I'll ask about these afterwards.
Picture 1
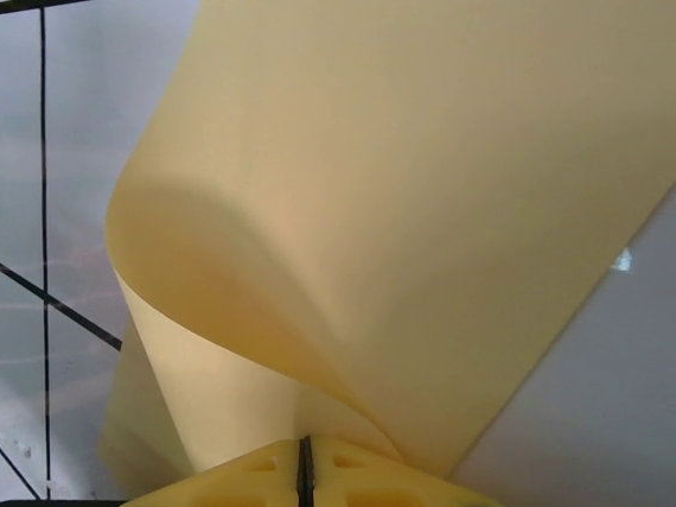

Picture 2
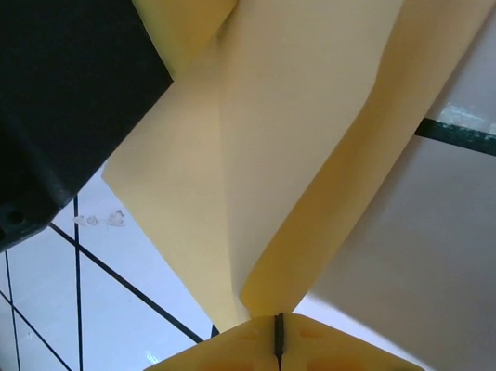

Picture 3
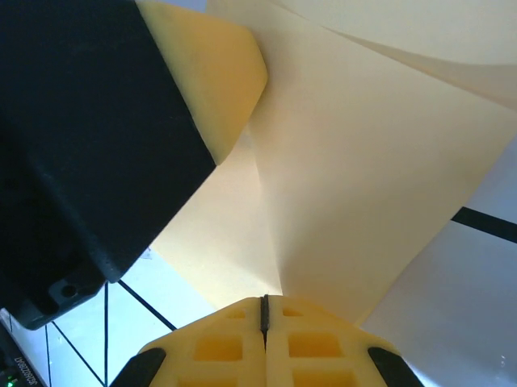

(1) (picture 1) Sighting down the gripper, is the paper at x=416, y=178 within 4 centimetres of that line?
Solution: no
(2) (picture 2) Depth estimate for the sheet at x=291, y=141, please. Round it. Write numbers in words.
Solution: ten centimetres
